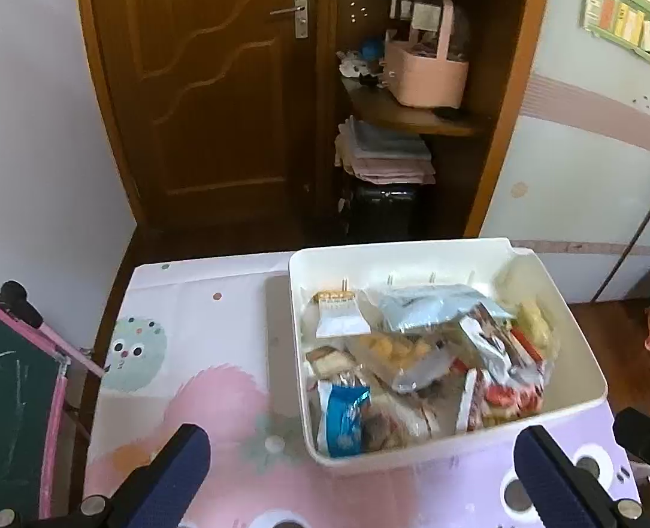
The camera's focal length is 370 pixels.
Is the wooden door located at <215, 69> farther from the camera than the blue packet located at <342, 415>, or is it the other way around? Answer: The wooden door, by depth.
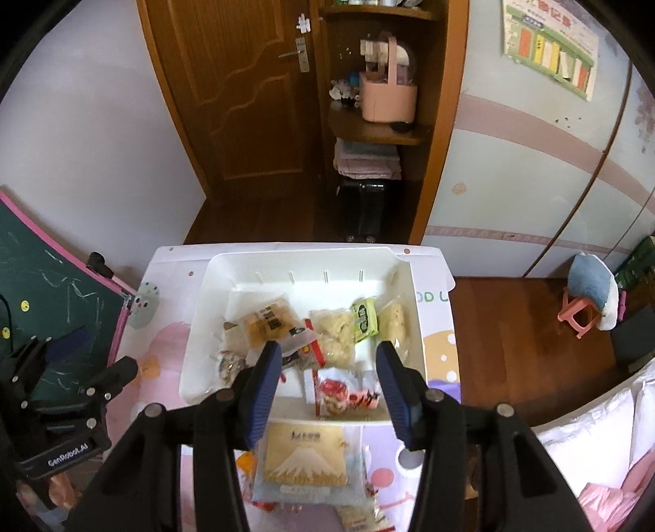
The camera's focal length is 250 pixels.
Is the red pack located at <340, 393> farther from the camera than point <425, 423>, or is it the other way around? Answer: The red pack located at <340, 393>, by depth.
